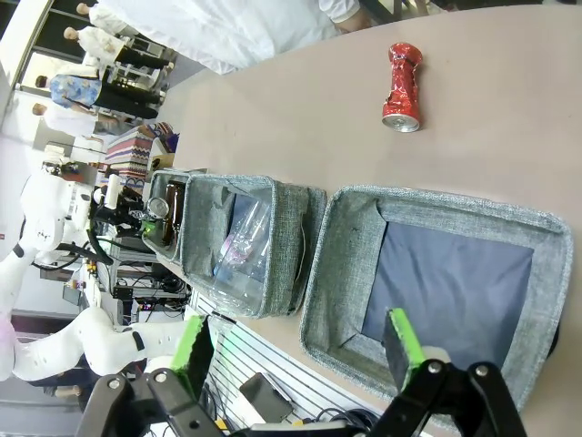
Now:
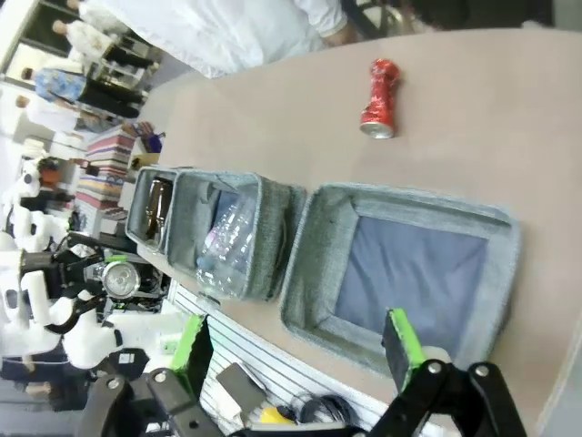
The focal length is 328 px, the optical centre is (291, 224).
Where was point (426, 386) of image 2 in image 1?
on the gripper
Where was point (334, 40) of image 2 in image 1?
[347, 26]
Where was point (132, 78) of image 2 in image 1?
[148, 79]
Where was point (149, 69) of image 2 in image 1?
[165, 69]
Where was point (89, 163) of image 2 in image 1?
[109, 166]
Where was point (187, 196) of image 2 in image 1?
[200, 201]
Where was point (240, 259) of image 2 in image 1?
[257, 270]
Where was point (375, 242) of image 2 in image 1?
[405, 251]
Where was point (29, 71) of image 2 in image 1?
[43, 79]
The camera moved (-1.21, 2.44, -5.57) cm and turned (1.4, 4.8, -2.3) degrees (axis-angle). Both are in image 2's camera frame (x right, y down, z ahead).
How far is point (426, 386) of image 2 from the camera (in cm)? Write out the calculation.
In image 1: it moves with the camera, so can't triangulate
Depth by eye ~ 8.8 cm
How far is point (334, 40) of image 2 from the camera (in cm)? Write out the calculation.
In image 1: (347, 26)
Lens distortion: too large to triangulate
Depth by eye ~ 79.5 cm
